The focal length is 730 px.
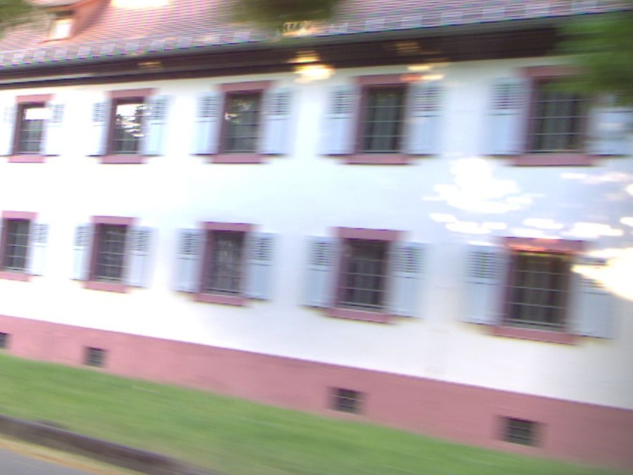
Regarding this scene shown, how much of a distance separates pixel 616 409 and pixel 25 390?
31.5 ft

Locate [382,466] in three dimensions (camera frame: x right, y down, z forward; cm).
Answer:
(70, 239, 809)

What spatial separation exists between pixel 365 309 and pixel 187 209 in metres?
4.54

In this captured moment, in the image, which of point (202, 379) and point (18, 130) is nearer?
point (202, 379)

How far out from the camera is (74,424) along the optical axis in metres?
7.62

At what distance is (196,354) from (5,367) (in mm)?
4891

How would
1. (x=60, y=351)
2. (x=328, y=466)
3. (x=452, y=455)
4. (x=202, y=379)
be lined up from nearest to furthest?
1. (x=328, y=466)
2. (x=452, y=455)
3. (x=202, y=379)
4. (x=60, y=351)

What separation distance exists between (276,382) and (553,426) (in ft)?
16.7

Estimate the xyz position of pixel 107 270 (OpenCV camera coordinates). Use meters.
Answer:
(-5.06, 0.72, 17.30)

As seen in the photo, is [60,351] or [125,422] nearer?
[125,422]

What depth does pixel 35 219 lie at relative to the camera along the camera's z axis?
58.8 feet

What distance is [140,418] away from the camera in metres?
8.47

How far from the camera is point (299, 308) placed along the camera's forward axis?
1529cm

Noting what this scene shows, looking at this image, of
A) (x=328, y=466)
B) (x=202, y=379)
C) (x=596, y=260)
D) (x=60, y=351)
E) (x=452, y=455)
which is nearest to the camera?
(x=328, y=466)

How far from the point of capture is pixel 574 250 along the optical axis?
13.9m

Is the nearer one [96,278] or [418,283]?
[418,283]

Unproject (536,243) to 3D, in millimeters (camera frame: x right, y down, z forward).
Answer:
(3750, 144, 14056)

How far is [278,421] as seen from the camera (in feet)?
34.5

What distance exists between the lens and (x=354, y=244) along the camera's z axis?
15.3 m

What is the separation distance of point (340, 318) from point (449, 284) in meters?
2.14

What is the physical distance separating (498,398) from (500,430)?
541mm

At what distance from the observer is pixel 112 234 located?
21.0m

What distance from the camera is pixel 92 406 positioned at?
9.09 m
